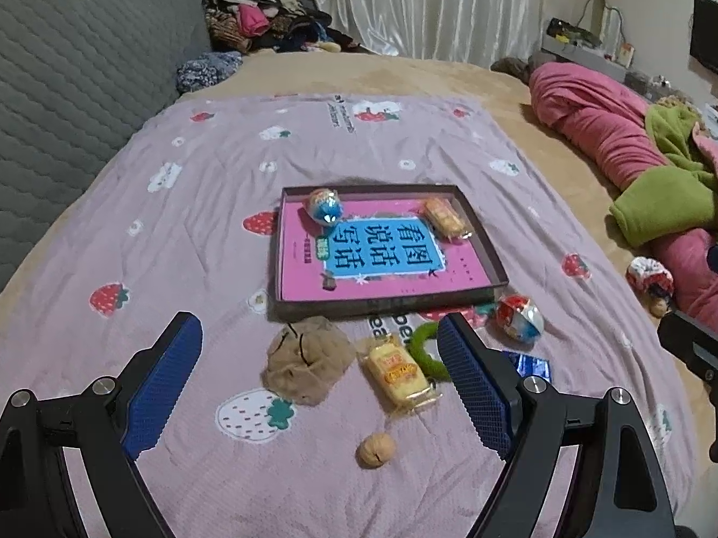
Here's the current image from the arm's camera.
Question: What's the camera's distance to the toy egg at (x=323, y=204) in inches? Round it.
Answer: ~19 in

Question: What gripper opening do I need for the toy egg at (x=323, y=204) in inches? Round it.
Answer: ~2 in

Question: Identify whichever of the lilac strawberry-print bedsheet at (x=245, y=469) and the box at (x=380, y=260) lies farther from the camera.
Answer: The box

